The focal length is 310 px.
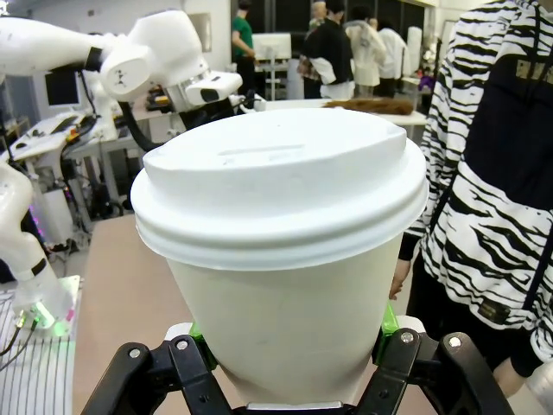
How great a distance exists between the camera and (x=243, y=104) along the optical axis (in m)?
0.543

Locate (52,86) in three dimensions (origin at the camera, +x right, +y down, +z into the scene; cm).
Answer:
(-217.6, -123.6, 231.5)

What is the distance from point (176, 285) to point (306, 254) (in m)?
0.660

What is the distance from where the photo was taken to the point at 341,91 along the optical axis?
2.844m

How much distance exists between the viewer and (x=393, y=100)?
1.920m

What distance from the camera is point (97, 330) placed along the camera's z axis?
54.5 cm

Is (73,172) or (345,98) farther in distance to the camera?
(345,98)

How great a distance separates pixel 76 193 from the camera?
1.978 meters

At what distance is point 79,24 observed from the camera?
4.127 m

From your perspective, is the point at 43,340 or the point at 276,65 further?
the point at 276,65

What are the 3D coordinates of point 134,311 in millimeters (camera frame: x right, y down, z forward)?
(-300, 205, 597)

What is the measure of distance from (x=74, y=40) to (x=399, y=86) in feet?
14.541

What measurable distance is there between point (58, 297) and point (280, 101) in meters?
1.786

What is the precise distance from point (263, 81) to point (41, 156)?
354.3cm

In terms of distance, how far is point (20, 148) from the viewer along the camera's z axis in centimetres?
179.3

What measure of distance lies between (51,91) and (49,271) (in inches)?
105.67

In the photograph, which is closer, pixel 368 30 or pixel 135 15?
pixel 368 30

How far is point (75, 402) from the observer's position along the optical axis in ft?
1.327

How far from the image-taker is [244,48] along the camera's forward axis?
3897 mm

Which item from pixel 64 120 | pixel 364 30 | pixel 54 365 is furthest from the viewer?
pixel 364 30

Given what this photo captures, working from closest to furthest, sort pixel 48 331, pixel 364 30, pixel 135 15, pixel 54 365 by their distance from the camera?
pixel 54 365, pixel 48 331, pixel 364 30, pixel 135 15

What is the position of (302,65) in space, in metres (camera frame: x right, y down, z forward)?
(0.285, -1.613, 3.139)

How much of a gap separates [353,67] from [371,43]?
0.334m
